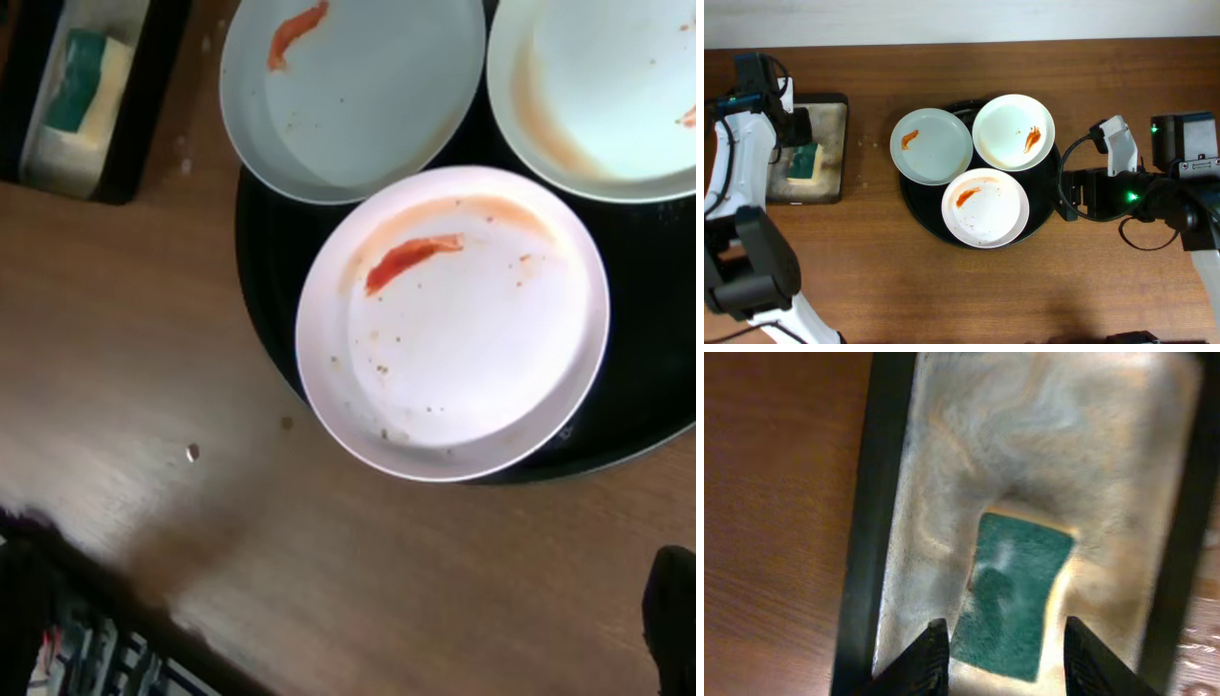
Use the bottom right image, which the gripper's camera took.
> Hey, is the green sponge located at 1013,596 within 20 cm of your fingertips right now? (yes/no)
yes
